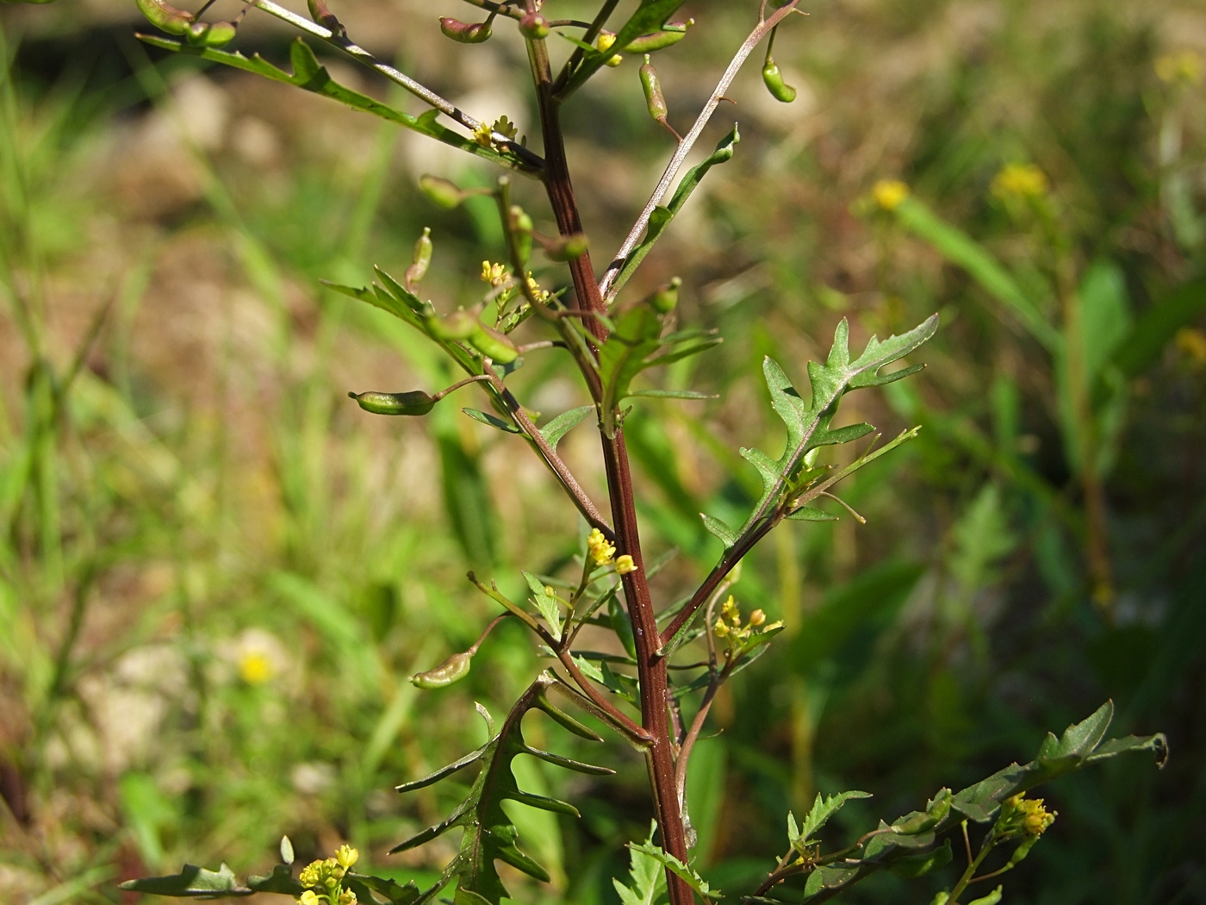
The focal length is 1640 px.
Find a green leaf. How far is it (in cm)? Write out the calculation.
Pixel: (340, 93)
Opposite edges: (138, 35), (532, 169)
Span in pixels = √((532 - 138)² + (169 - 35)²) = 416 px
Physical span ≈ 4.6 cm
Depth = focal length × physical span / span in pixels = 1640 × 4.6 / 416 = 18.1 cm
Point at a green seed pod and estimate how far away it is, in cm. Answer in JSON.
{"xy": [395, 402], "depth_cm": 18.5}
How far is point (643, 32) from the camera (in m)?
0.184
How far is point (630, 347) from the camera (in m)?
0.173
